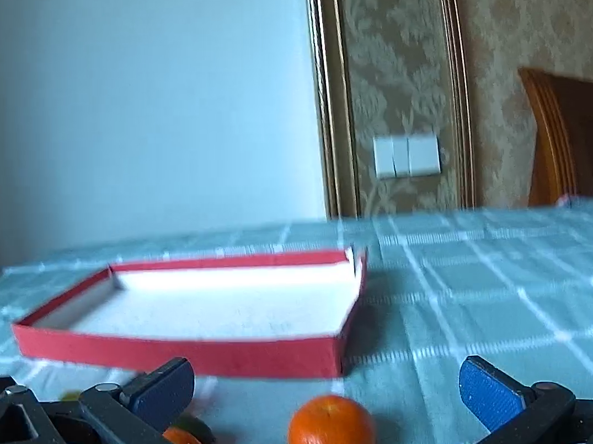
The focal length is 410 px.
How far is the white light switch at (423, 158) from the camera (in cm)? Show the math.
Real size ~ 10.2 cm
Endpoints: (423, 134), (424, 175)
Size in the image = sqrt((424 - 423)**2 + (175 - 134)**2) = 41 px
Distance from the camera = focal length * real size / size in the image = 410 * 10.2 / 41 = 102.0 cm
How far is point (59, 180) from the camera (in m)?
0.861
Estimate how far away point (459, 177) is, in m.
1.024
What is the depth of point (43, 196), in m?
0.858
